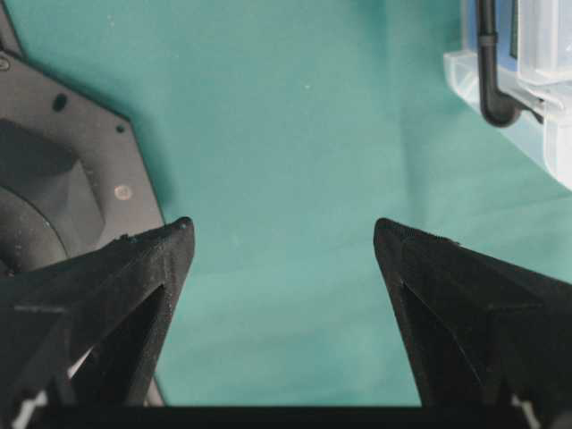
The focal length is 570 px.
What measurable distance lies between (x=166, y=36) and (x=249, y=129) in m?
0.084

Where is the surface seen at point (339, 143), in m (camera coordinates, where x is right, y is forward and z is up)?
(0.046, 0.414, 0.049)

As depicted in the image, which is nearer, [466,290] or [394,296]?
[466,290]

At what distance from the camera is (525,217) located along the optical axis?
45.9cm

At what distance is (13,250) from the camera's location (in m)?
0.330

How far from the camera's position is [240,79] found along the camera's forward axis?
0.385 metres

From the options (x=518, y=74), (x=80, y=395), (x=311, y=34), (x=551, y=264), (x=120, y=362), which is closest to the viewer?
(x=80, y=395)

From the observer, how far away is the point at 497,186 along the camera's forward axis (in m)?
0.443

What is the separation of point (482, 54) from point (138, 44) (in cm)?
21.2

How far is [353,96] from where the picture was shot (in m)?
0.397

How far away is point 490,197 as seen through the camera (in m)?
0.447

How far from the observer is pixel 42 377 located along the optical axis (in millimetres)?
89

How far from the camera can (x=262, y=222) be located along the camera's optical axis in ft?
1.446

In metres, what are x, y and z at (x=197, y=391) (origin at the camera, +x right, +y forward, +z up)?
(-0.073, 0.522, -0.166)

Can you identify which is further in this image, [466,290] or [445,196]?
[445,196]

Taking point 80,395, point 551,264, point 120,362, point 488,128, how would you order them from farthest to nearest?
point 551,264, point 488,128, point 120,362, point 80,395

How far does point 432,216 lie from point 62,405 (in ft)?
1.298

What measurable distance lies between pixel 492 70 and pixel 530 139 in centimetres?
4.2

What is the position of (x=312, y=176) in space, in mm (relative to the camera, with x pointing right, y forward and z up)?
(27, 425, 26)

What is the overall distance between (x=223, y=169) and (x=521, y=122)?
0.206 metres

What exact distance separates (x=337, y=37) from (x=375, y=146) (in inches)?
3.34

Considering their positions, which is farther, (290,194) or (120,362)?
(290,194)

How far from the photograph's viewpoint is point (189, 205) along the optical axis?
42.8 cm
